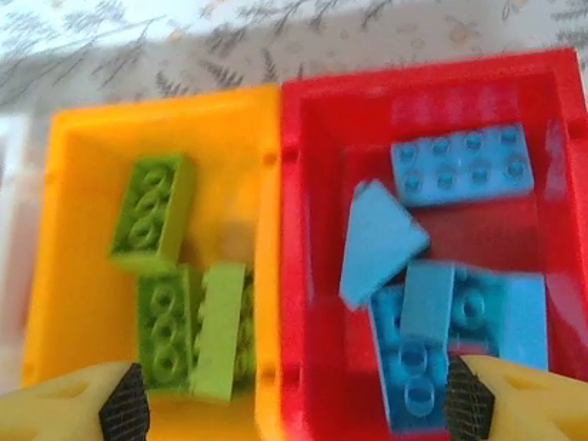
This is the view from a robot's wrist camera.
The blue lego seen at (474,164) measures 3.3 centimeters across.
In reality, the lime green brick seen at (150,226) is 3.8 centimeters wide.
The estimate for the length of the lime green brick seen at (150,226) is 6.6 centimeters.
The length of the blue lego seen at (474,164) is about 6.3 centimeters.
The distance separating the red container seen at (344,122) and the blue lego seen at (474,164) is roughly 6.6 centimeters.
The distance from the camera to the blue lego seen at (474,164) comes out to 26.8 centimeters.
